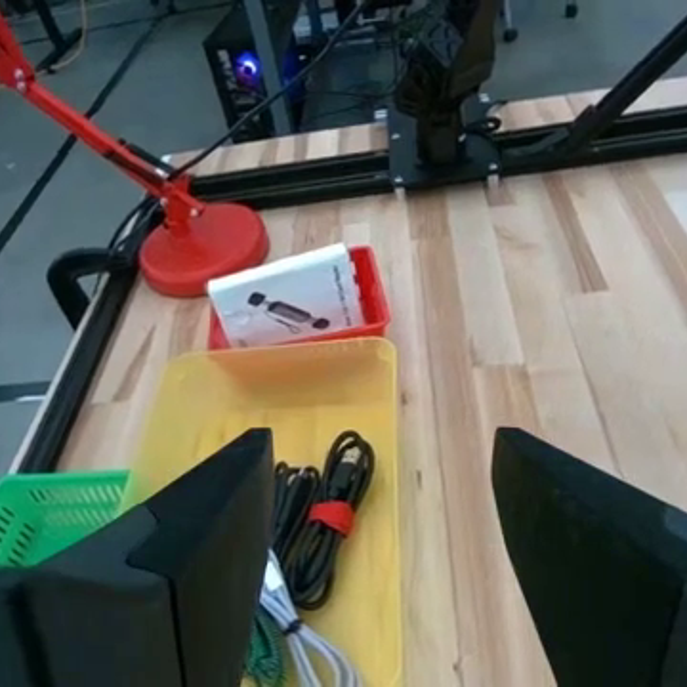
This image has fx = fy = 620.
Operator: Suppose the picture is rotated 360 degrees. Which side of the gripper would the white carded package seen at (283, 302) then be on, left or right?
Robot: left
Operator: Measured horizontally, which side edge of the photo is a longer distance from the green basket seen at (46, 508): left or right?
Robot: right
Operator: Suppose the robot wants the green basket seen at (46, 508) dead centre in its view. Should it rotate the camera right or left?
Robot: left
